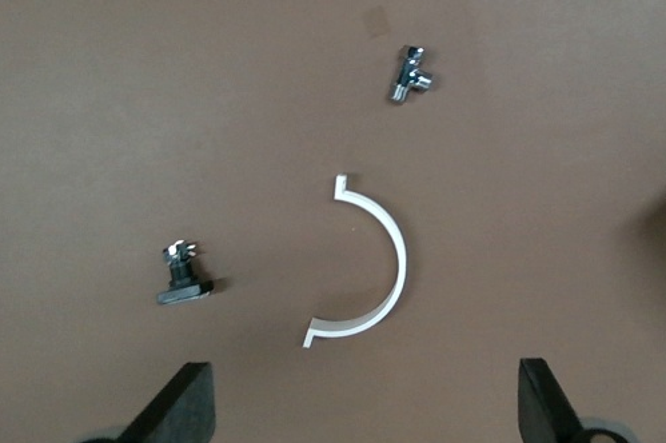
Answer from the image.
1. Which way to the white curved strip from the tool tip, left or right?
a. left
b. right
a
2. How far does the hand have to reach forward to get level with the white curved strip?
a. 19 centimeters
b. 9 centimeters
c. 39 centimeters
d. 4 centimeters
c
